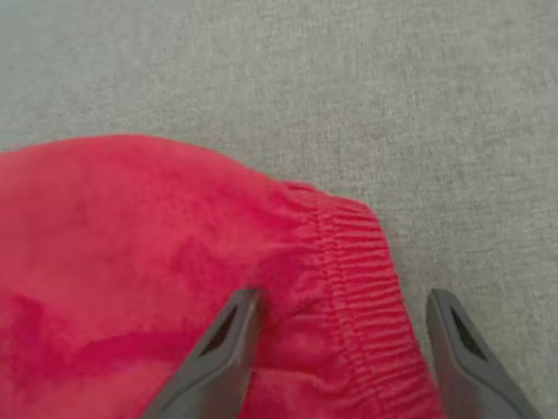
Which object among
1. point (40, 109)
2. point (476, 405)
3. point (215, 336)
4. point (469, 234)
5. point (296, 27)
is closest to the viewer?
point (476, 405)

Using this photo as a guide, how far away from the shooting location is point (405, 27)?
15.4 cm

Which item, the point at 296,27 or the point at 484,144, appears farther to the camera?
the point at 296,27

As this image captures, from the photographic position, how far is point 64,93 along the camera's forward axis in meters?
0.20

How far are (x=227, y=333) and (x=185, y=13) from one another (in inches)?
6.31

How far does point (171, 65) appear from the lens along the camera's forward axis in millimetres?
188

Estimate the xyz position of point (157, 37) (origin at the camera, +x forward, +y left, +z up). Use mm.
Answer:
(200, 52, 75)

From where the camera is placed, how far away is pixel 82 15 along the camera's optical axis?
0.23 meters

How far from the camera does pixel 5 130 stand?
0.21 meters

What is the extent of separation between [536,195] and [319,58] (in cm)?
9.2

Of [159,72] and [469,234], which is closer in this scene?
[469,234]

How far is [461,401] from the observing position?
0.242 ft

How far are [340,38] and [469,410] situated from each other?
0.450 feet

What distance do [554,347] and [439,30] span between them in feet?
0.37

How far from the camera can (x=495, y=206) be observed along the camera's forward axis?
0.12m

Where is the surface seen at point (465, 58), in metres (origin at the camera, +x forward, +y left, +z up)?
(0.140, -0.063, 0.052)

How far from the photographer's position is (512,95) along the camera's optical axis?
0.13 meters

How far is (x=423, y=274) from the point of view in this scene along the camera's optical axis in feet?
0.38

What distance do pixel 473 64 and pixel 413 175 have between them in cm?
4.6

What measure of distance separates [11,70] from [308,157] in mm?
169

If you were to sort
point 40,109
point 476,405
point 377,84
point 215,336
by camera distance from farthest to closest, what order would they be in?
point 40,109, point 377,84, point 215,336, point 476,405

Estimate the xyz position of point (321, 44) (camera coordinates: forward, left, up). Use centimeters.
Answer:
(16.4, -1.6, 6.2)

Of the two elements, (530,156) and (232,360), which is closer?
(232,360)
